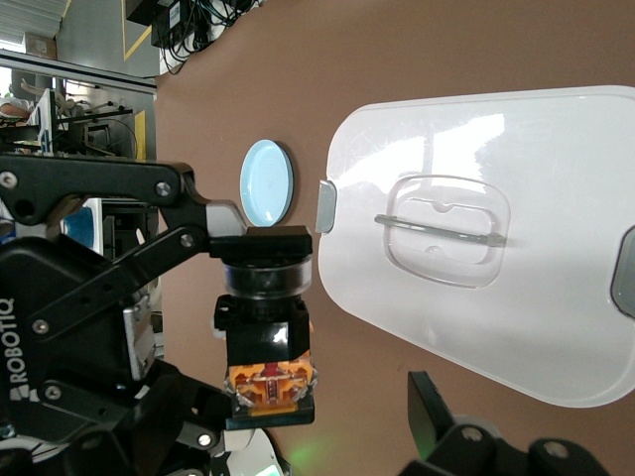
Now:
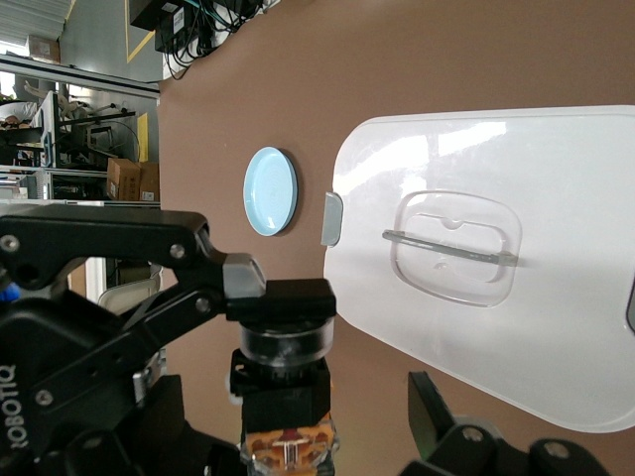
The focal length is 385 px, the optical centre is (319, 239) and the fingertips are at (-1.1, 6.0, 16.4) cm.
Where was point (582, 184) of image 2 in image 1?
[569, 165]
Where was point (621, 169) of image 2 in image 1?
[607, 148]
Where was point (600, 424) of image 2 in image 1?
[585, 399]
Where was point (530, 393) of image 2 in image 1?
[514, 369]
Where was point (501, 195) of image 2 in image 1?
[490, 178]
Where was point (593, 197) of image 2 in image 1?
[580, 177]
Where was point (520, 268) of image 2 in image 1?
[508, 248]
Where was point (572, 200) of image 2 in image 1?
[560, 181]
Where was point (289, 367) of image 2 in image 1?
[268, 301]
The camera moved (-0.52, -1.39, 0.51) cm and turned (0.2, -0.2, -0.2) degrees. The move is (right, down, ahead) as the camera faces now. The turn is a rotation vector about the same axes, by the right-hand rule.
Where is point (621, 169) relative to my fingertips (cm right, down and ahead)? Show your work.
Match in image 1: (607, 148)
Lens distortion: small
Corrected for the turn = (607, 148) rotated by (-0.2, 0.2, 0.2) degrees = (609, 150)
Shift in y = 150 - 169 = -19 px
Pixels from centre = 150 - 239 = -89 px
Depth = (focal length * move down - pixels from centre * move ahead) / shift = (385 * (-1.39) - (-89) * 0.51) / (-19) = (-535.15 - (-45.39)) / (-19) = -489.76 / (-19) = 25.8 cm
Right of the camera: about 20.5 cm
Down from the camera: about -4.8 cm
Offset = (right, down, depth) - fingertips = (20.5, -4.8, 25.8) - (-1.1, 6.0, 16.4) = (21.6, -10.8, 9.4) cm
If I closed now, would that point be between the fingertips? no
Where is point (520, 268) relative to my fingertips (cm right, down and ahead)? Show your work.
Match in image 1: (508, 248)
Lens distortion: small
Corrected for the turn = (508, 248) rotated by (-0.2, 0.2, 0.2) degrees = (510, 250)
Shift in y = 250 - 268 = -18 px
Pixels from centre = 250 - 239 = 11 px
Depth = (focal length * move down - pixels from centre * move ahead) / shift = (385 * (-1.39) - 11 * 0.51) / (-18) = (-535.15 - 5.61) / (-18) = -540.76 / (-18) = 30.0 cm
Right of the camera = (x - centre x) * depth / focal length = (520 - 319) * 30.0 / 385 = 15.7 cm
Down from the camera = (y - centre y) * depth / focal length = (268 - 239) * 30.0 / 385 = 2.3 cm
Offset = (right, down, depth) - fingertips = (15.7, 2.3, 30.0) - (-1.1, 6.0, 16.4) = (16.8, -3.7, 13.6) cm
If I closed now, would that point be between the fingertips? no
